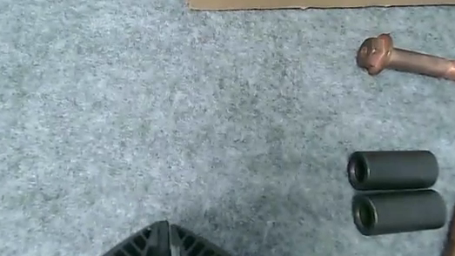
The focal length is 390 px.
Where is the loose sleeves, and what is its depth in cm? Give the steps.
Pixel: (393, 171)
Opposite edges: (392, 151), (393, 189)
Size in the image = sqrt((393 - 392)**2 + (189 - 151)**2) = 38 px
True size ~ 1.7 cm
Depth = focal length * true size / size in the image = 390 * 1.7 / 38 = 17.4 cm
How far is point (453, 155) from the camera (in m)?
0.198
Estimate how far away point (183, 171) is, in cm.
18.1
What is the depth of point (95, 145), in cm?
18.1
